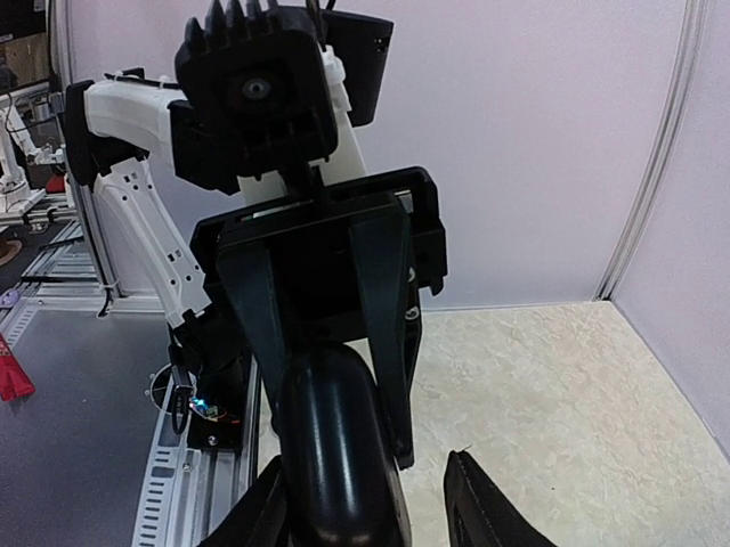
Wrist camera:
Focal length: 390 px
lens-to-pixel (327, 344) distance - 0.100 m
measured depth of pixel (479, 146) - 0.560 m
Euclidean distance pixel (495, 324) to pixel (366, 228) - 0.581 m
